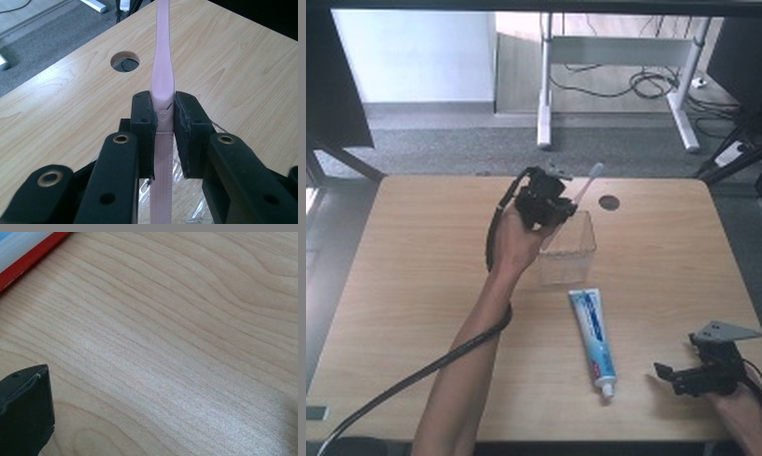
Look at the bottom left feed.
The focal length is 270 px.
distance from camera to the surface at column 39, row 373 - 82 millimeters
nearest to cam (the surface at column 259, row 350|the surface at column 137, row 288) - The surface at column 259, row 350
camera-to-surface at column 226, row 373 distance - 113 millimeters
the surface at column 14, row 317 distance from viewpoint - 142 millimeters
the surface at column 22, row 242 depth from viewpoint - 143 millimeters
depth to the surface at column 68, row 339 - 131 millimeters
